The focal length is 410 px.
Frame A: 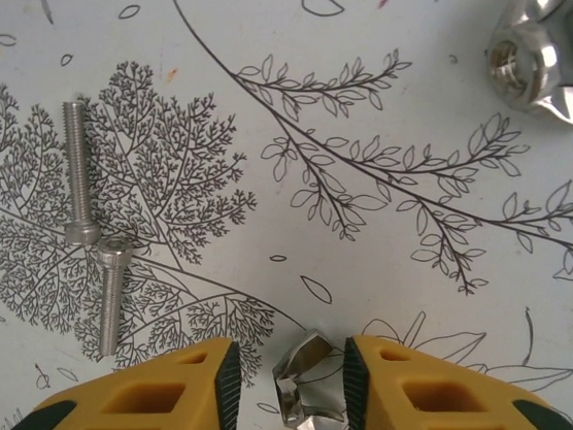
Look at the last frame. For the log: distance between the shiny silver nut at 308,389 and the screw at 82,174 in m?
Roughly 0.078 m in a straight line.

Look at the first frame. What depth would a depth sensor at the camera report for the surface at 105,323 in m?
The depth is 0.110 m.

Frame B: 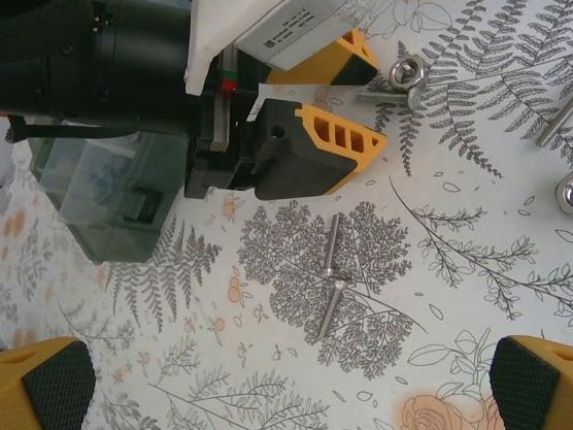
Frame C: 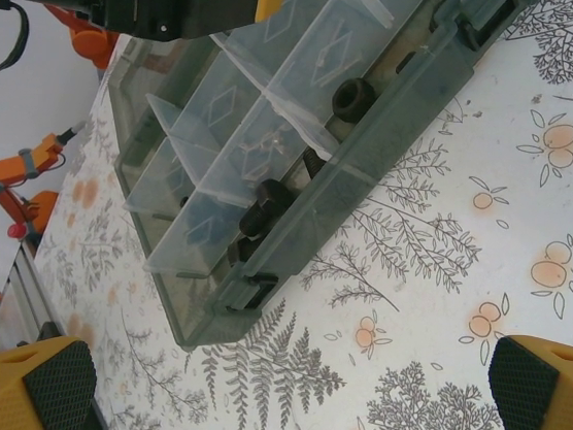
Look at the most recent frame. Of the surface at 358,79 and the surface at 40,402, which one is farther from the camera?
Farther: the surface at 358,79

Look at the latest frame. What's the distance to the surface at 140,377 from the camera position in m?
Around 0.355 m.

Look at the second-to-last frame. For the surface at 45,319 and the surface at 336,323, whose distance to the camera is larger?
The more distant is the surface at 45,319.

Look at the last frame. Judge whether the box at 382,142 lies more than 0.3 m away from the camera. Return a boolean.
False

